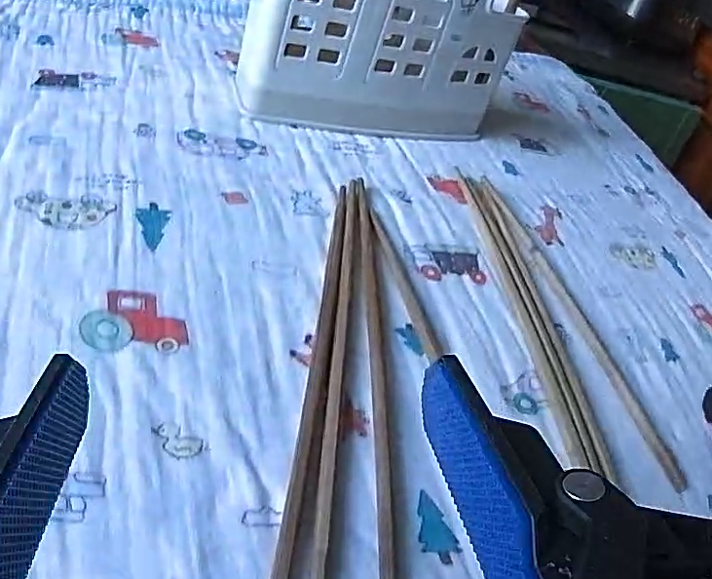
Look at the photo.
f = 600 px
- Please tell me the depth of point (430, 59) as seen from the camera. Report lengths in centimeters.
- Approximately 38.8 centimeters.
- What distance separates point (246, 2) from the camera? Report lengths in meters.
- Its depth is about 0.512 meters.
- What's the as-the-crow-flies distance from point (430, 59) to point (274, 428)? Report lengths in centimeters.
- Approximately 27.3 centimeters.
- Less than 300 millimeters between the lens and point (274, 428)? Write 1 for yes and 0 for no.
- 1
